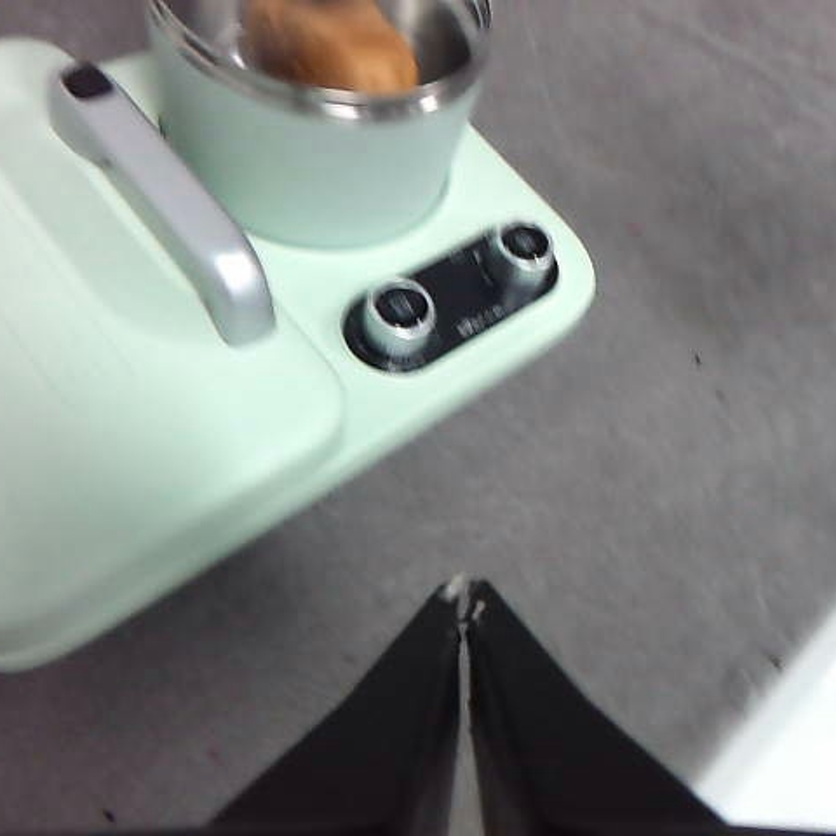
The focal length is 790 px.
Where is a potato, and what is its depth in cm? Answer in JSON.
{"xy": [331, 44], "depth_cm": 35.5}
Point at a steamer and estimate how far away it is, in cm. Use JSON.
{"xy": [321, 148], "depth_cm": 34.2}
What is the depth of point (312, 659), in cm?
35.8
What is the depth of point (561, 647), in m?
0.391
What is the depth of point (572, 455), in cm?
44.6
